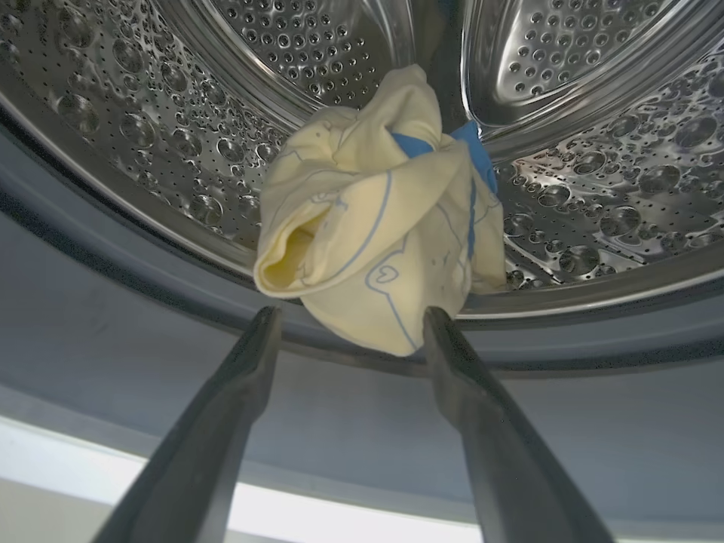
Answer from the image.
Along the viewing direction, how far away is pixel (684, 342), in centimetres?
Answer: Roughly 12.8 cm.
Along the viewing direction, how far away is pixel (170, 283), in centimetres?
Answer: Roughly 15.9 cm.
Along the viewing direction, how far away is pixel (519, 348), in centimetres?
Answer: Roughly 15.7 cm.
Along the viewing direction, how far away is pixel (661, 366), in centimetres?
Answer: Roughly 13.0 cm.
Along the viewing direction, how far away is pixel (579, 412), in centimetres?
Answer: Roughly 13.9 cm.
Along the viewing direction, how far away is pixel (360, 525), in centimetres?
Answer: Roughly 20.4 cm.
